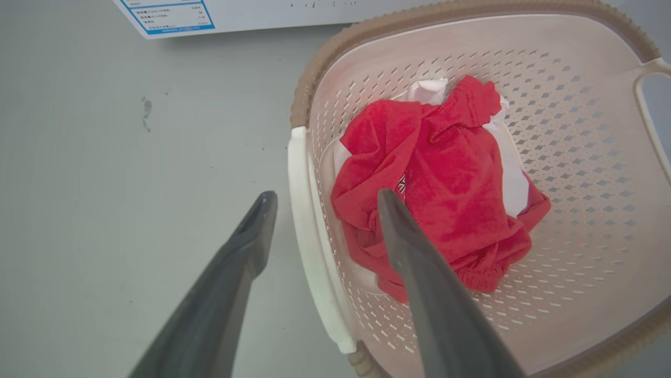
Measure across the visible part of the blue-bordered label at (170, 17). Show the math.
Physical size ≈ 7.5 cm
Edges: (133, 17), (209, 17)
Apparent size = 209 - 133 = 76 px
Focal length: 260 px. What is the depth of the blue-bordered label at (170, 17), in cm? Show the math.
Distance = focal length × physical size / apparent size = 260 × 7.5 / 76 = 25.7 cm
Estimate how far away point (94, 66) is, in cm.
33.7
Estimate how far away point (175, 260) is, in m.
0.287
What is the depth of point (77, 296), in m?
0.276
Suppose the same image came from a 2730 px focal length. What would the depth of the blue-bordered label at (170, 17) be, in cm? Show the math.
Distance = focal length × physical size / apparent size = 2730 × 7.5 / 76 = 269.4 cm
